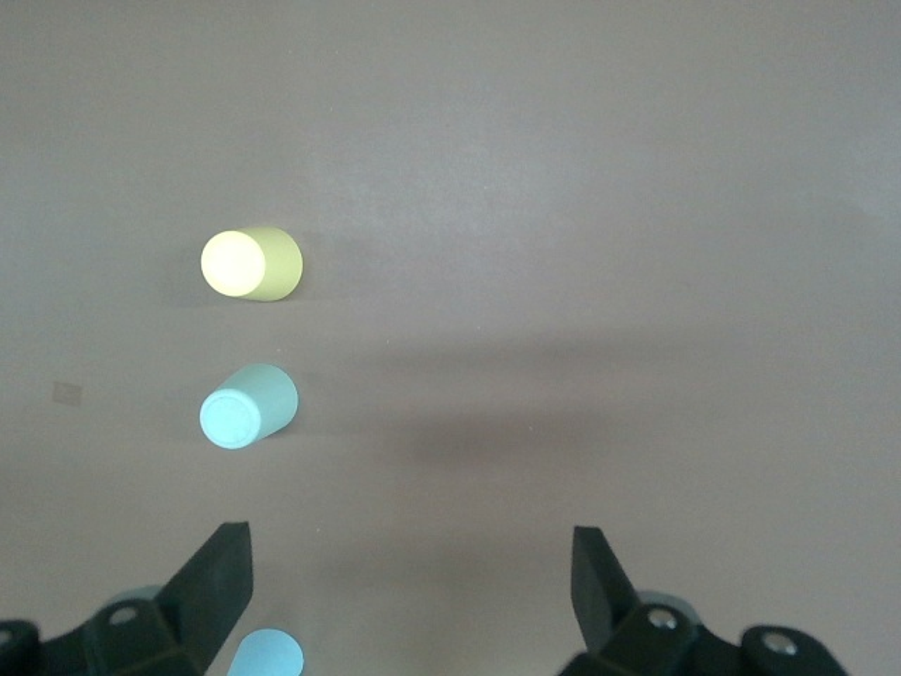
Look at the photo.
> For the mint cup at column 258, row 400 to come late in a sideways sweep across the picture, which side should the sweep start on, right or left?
Right
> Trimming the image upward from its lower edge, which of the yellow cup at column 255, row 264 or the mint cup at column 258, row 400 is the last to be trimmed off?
The yellow cup
